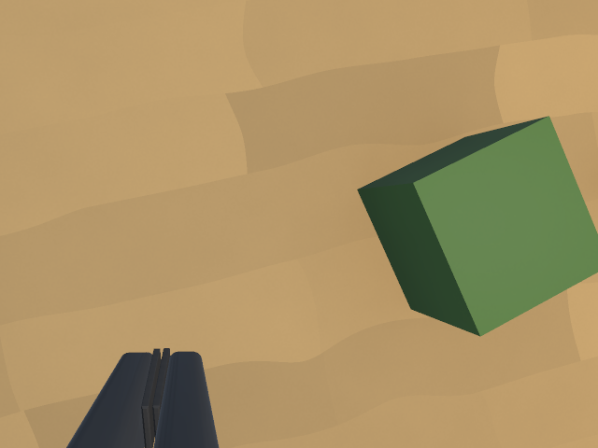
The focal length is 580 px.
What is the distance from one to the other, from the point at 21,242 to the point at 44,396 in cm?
4.9

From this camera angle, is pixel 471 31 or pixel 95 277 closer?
pixel 95 277

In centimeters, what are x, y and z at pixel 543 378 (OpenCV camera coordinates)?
(8.8, 5.6, 21.5)

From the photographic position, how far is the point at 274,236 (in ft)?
0.627

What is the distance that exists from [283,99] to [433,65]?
0.055 meters

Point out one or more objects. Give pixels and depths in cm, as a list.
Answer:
- block [486, 227]: 15.9 cm

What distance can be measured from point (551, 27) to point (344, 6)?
0.254 ft

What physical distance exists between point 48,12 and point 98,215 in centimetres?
6.4

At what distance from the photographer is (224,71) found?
7.33 inches

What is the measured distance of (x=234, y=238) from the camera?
0.617ft

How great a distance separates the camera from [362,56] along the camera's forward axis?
0.646 feet

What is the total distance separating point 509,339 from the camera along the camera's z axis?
21.2cm

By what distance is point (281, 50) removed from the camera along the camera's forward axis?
190mm

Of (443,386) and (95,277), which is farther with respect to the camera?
(443,386)

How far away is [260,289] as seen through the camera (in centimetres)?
19.0

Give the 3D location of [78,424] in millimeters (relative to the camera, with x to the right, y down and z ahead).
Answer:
(-70, 63, 178)

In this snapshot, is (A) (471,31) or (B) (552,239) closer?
(B) (552,239)

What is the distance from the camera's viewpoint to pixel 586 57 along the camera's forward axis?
21.7cm
